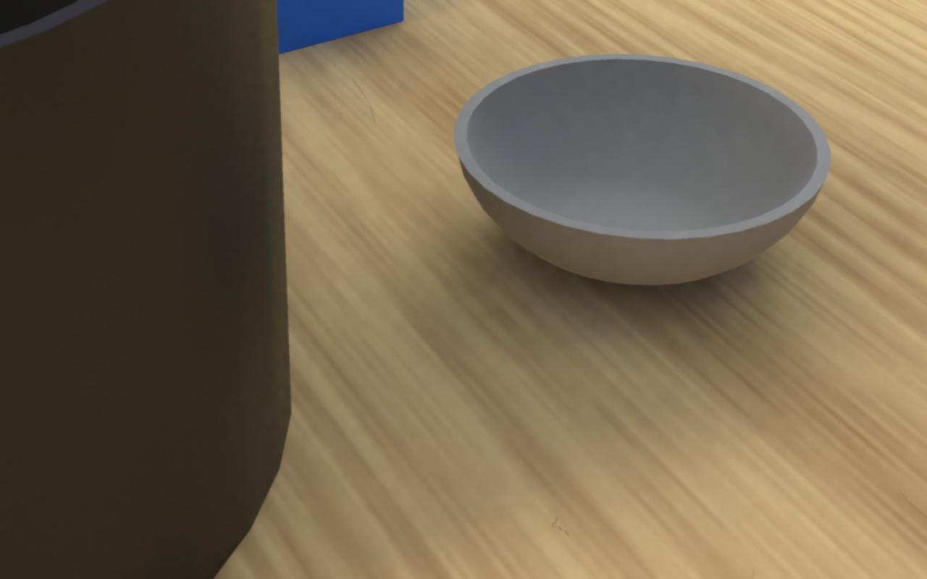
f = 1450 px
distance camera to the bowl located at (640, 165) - 37.0 cm
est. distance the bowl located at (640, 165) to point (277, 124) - 14.0 cm
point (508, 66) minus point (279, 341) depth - 15.5 cm
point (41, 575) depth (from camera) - 21.8 cm
